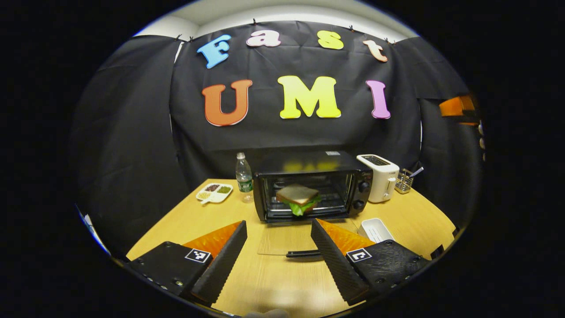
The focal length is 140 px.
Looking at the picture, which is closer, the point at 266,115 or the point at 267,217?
the point at 267,217

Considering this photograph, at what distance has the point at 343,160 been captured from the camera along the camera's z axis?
398 mm

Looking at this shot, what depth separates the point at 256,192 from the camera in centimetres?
36.3

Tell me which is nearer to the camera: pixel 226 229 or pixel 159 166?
pixel 226 229

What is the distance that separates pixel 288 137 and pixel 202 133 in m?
0.50

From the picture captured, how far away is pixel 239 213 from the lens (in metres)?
0.46

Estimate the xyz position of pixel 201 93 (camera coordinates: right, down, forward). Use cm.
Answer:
(-47.4, -46.6, 65.6)

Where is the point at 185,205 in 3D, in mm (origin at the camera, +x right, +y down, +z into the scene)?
(-410, 211, 477)

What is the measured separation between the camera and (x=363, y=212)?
0.40 meters

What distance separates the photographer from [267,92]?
67.8cm

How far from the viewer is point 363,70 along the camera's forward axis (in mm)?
598

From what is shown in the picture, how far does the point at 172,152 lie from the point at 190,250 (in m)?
0.87

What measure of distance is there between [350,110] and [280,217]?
2.328 ft

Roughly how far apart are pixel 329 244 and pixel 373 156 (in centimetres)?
58.6

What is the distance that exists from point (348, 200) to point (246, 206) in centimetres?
36.1

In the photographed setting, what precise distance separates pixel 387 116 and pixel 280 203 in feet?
2.76

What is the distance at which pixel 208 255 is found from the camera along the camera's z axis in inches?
2.45

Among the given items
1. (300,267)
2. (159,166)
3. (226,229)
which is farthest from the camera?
(159,166)

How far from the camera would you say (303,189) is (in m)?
0.44

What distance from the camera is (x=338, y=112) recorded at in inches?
27.42

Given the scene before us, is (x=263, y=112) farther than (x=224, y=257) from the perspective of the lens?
Yes

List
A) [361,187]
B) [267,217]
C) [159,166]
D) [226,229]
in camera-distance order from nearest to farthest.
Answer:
1. [226,229]
2. [361,187]
3. [267,217]
4. [159,166]

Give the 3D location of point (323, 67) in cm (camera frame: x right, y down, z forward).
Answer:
(25.6, -63.9, 63.3)
